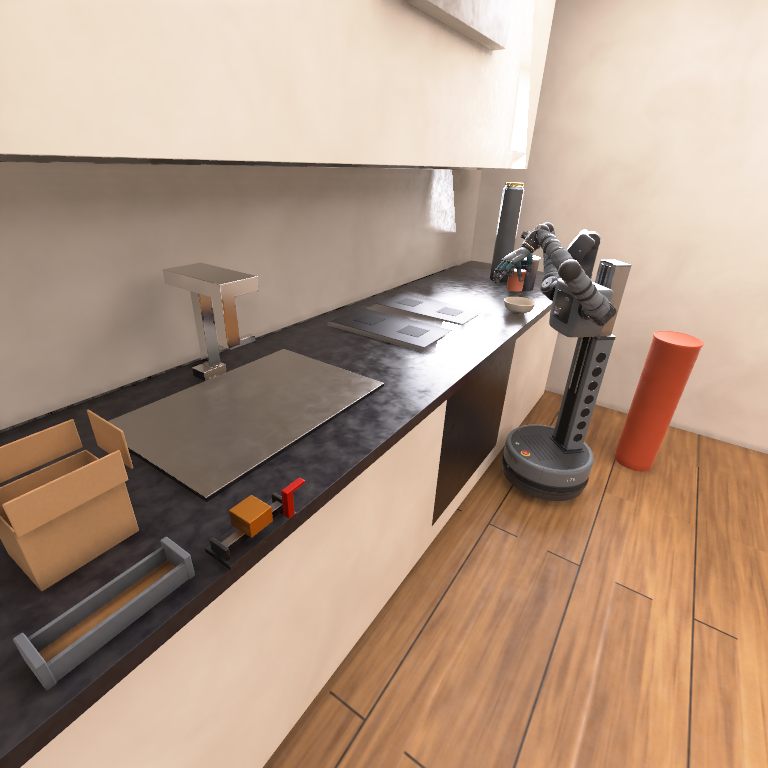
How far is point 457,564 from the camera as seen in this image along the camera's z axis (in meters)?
1.871

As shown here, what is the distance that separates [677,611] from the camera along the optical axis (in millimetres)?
1711

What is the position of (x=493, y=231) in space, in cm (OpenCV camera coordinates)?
(79.3, -110.4, 314.8)

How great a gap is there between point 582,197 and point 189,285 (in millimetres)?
2578

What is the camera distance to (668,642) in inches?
62.88

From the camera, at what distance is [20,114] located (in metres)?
0.650

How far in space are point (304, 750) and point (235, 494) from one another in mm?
910

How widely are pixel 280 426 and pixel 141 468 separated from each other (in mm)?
324

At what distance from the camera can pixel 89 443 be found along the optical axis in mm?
1048

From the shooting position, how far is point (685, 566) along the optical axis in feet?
6.262

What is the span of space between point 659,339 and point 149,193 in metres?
2.302

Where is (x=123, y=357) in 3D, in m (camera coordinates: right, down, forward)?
(-0.757, -0.077, 1.264)

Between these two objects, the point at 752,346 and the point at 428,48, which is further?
the point at 752,346

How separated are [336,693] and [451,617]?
493 millimetres

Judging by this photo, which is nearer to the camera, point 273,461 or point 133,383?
point 273,461

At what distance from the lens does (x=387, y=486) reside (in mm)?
1369

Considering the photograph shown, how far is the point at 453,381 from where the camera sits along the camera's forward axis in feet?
4.662

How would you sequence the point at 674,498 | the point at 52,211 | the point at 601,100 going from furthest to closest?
the point at 601,100
the point at 674,498
the point at 52,211

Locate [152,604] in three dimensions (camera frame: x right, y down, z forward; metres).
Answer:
(-0.360, 0.343, 0.676)

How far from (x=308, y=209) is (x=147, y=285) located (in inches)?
27.94

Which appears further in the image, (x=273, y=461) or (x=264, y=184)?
(x=264, y=184)

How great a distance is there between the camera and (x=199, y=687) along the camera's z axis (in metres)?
0.879

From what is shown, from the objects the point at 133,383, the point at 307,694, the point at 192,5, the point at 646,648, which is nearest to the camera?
the point at 192,5
